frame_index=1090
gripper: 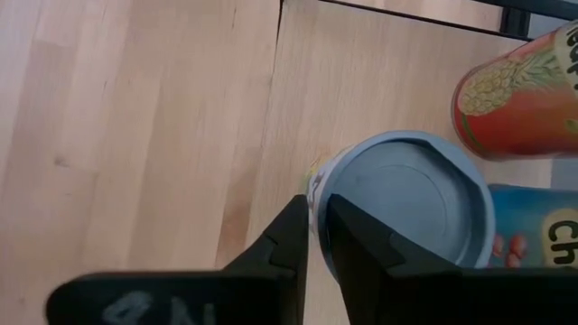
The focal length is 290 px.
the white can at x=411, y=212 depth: 10 centimetres
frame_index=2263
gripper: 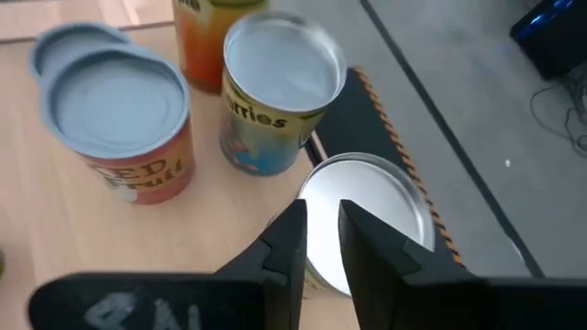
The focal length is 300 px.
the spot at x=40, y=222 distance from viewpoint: 19 centimetres
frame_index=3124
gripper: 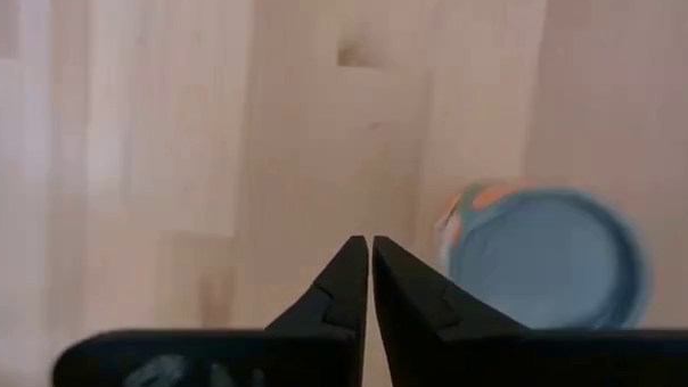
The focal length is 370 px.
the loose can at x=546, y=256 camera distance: 13 centimetres
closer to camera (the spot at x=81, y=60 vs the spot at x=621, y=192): the spot at x=621, y=192
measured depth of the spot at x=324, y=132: 19 centimetres
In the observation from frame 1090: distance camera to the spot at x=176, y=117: 32 centimetres
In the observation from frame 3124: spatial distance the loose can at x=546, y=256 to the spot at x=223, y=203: 15 centimetres
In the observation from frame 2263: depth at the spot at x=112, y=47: 15 centimetres
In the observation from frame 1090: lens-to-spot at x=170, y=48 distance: 32 centimetres
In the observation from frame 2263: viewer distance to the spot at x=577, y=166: 195 centimetres
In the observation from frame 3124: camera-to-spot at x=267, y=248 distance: 20 centimetres
